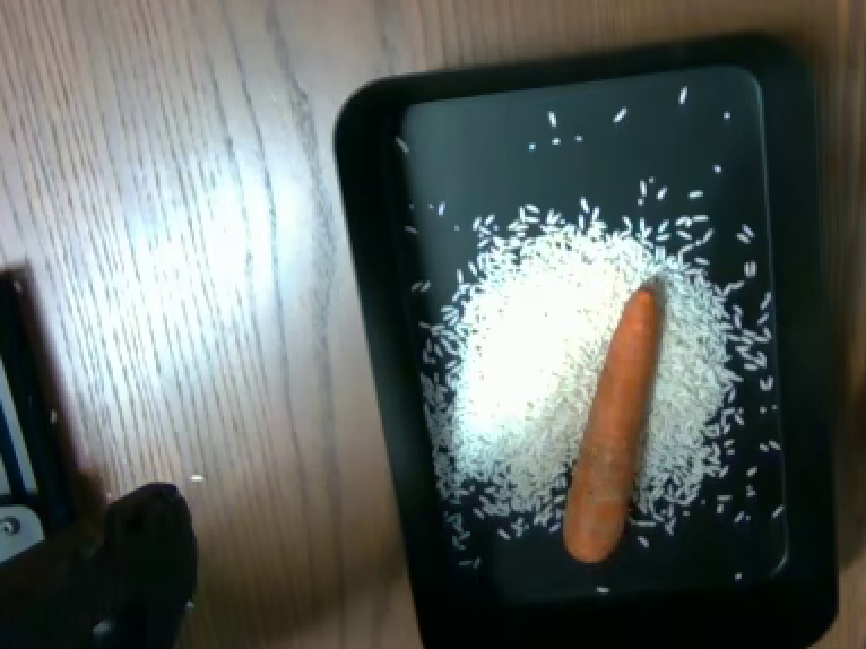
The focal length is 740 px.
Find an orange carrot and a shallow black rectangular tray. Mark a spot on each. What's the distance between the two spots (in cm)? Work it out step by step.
Orange carrot: pixel (598, 507), depth: about 33.5 cm
Shallow black rectangular tray: pixel (722, 595), depth: about 36.5 cm
Offset in the image plane: about 8.5 cm
Depth offset = 36.5 - 33.5 = 3.0 cm
Total distance = sqrt(offset in the image plane^2 + depth offset^2) = sqrt(8.5^2 + 3.0^2) = 9.0 cm
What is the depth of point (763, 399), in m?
0.35
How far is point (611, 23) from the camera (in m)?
0.32
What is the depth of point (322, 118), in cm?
32.8
